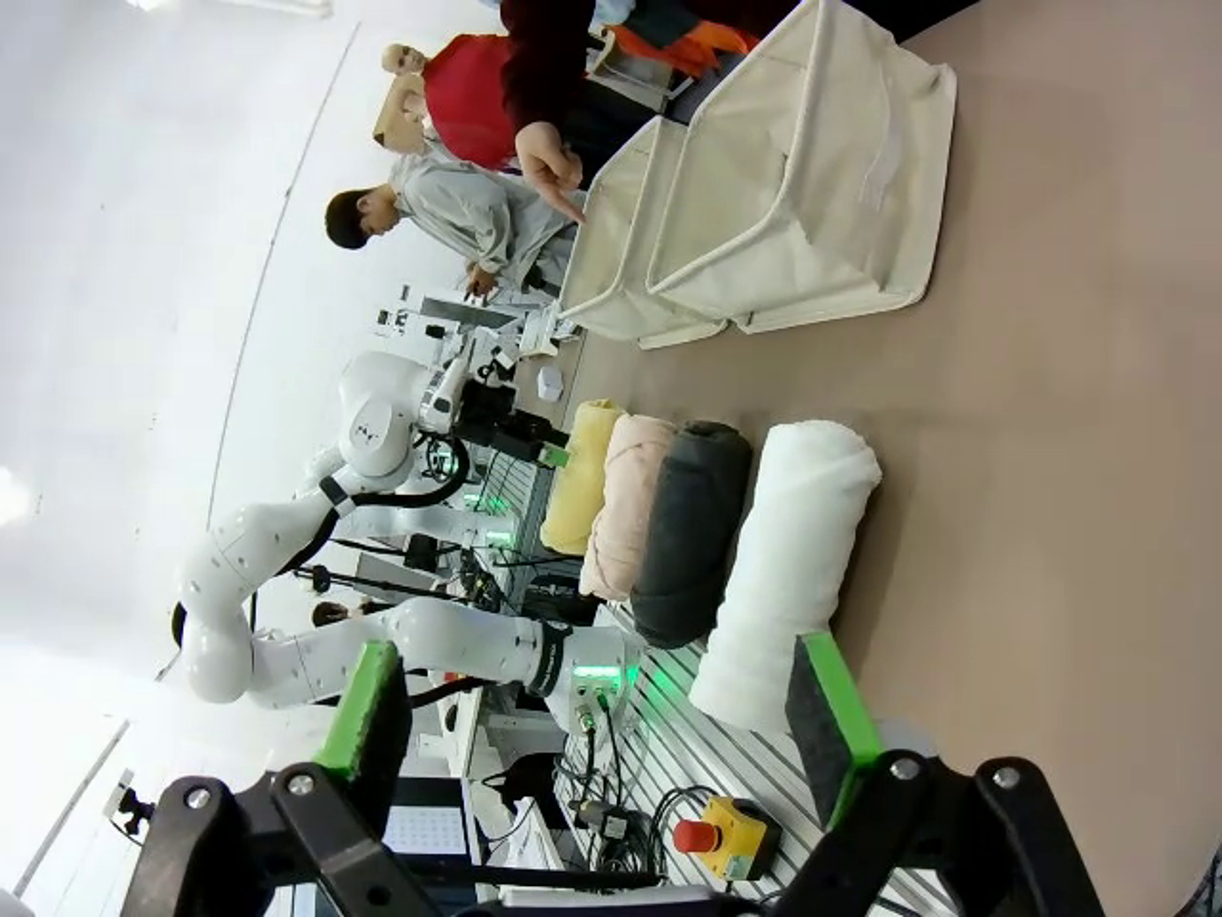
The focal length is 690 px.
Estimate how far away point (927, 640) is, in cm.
38.6
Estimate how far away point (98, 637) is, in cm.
393.2
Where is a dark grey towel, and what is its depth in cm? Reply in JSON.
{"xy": [707, 467], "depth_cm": 60.0}
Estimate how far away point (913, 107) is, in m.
0.450
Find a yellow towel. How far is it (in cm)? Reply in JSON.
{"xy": [575, 505], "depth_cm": 95.4}
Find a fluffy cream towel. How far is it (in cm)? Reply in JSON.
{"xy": [642, 438], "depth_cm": 76.6}
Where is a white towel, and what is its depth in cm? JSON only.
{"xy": [821, 472], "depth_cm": 42.8}
